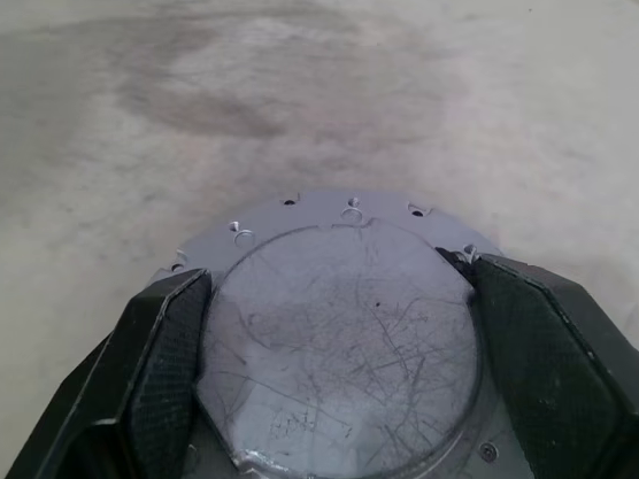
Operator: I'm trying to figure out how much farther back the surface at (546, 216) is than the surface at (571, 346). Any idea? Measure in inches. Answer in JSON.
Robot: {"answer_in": 3.4}
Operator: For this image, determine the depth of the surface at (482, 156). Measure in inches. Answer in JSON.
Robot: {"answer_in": 6.7}
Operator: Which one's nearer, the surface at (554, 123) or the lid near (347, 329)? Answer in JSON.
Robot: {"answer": "lid near (347, 329)"}
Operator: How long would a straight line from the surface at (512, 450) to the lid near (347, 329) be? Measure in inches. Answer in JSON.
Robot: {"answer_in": 1.4}
